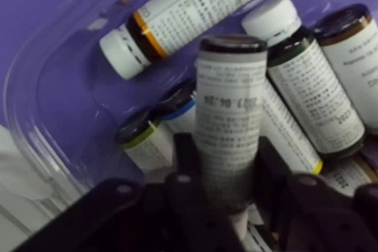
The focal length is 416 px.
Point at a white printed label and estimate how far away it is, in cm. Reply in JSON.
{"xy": [231, 102], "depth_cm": 14.3}
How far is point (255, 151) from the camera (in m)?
0.155
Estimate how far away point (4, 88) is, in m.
0.204
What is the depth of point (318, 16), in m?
0.192
